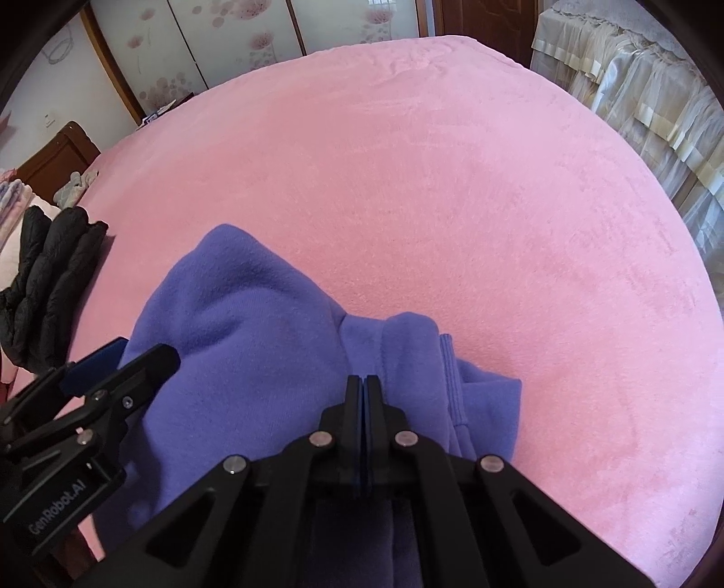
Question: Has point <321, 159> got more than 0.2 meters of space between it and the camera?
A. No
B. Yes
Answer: B.

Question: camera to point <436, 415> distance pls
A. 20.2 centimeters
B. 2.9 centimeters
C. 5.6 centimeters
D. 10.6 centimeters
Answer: D.

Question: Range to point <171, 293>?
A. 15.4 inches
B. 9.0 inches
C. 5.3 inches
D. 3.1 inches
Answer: C.

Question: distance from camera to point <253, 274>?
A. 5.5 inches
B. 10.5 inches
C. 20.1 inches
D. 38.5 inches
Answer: A.

